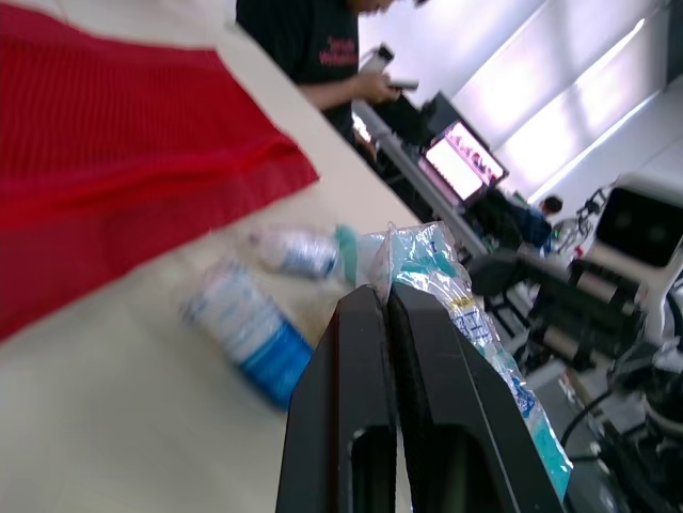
Depth reading at the person @ (311, 43)? No need to be exact. Write numbers in words.
Thirty-five inches
What distance is point (173, 66) from the camera at? No need to be exact. Write numbers in words.
Fourteen inches
Between point (249, 366) and point (462, 205), which is further from where the shot was taken?
Point (462, 205)
For this photo, is point (131, 233) or point (438, 159) closer to the camera?
Point (131, 233)
What's the as-the-crow-flies distance from the person @ (311, 43) to point (249, 366)? No need to be exact. Write numbers in words.
Thirty-four inches
Find the depth of point (186, 353). No need to be exact. Write numbers in words.
Seven inches
Measure how far point (462, 205) and point (173, 66) are from each other. No need to be exact. Write numbers in words.
Forty-four inches
